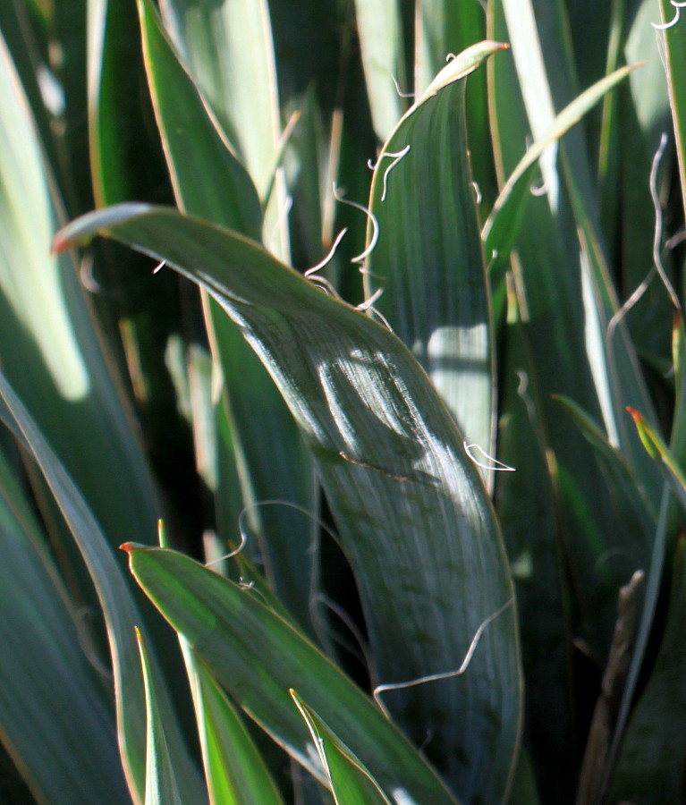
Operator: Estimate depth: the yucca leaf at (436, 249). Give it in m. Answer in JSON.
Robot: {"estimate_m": 0.234}
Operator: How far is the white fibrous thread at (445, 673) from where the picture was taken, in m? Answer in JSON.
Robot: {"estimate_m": 0.259}
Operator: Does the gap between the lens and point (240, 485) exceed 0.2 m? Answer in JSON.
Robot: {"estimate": true}
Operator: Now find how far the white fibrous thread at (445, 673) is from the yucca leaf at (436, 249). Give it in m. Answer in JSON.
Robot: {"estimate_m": 0.098}
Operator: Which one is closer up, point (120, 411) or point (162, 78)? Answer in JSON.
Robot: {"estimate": "point (162, 78)"}
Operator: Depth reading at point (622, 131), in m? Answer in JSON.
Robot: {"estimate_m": 0.324}
